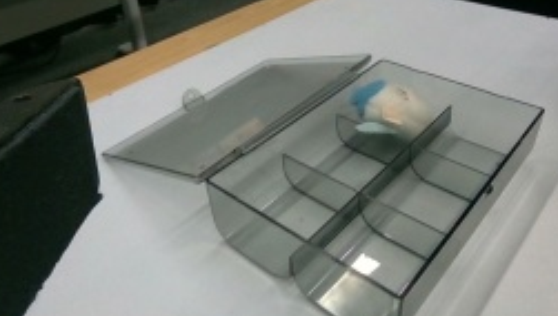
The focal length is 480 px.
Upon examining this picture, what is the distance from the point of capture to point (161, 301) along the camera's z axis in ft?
0.87

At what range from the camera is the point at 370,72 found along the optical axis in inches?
14.30

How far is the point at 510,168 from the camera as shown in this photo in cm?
28.6

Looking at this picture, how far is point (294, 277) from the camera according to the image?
25.4 centimetres

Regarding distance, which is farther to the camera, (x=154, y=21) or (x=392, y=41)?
(x=154, y=21)

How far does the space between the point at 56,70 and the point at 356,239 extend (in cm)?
197.2

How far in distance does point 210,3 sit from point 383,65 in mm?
2218

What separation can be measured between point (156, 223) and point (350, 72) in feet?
0.58

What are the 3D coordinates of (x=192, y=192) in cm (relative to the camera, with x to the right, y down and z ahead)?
(-5.9, 2.3, 33.4)

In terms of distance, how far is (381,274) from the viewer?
26.5cm

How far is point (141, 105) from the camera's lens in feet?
1.41

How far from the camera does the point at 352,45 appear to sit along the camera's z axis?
19.62 inches

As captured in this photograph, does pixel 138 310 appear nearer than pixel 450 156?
Yes

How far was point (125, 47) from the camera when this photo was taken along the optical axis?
206.1 centimetres

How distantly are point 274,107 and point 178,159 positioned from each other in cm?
9.1

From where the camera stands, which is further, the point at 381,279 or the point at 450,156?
the point at 450,156

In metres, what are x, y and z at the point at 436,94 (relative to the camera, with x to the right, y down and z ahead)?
(0.117, -0.047, 0.351)
